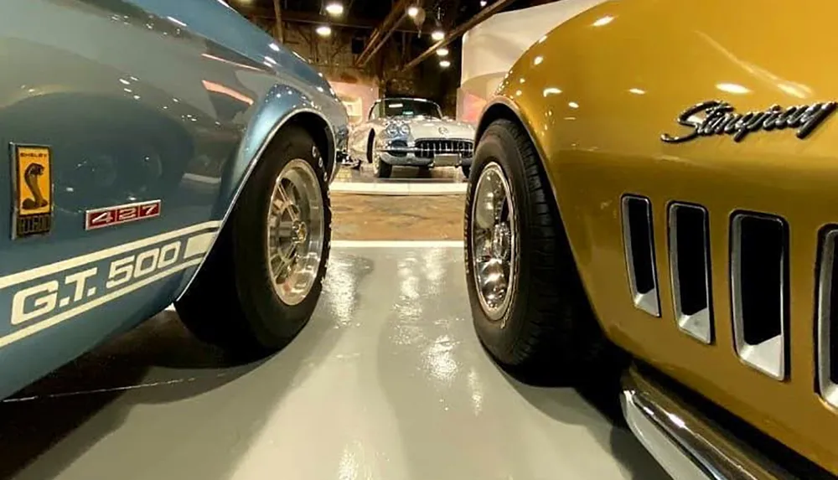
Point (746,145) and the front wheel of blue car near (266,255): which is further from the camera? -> the front wheel of blue car near (266,255)
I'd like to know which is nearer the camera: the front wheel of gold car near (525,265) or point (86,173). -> point (86,173)
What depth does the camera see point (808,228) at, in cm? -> 132.8 centimeters
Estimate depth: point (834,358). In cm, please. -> 134.0 centimeters
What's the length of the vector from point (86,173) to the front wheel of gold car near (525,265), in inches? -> 41.8 inches
